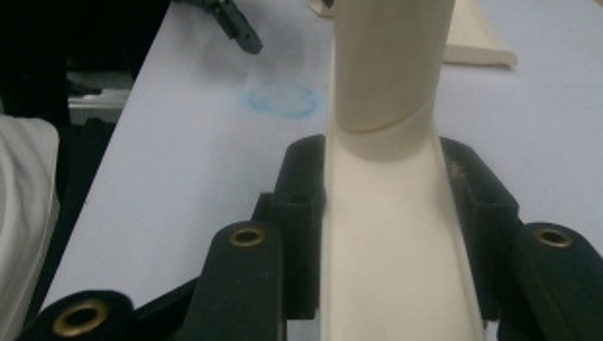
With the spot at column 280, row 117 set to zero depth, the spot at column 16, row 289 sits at -5 cm.
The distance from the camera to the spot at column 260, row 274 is 6 cm.
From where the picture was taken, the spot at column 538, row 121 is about 30 cm away.
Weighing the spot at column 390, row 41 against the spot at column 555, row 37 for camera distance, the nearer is the spot at column 390, row 41.
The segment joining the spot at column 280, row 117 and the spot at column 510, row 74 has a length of 21 cm.
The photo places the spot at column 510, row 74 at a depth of 34 cm.
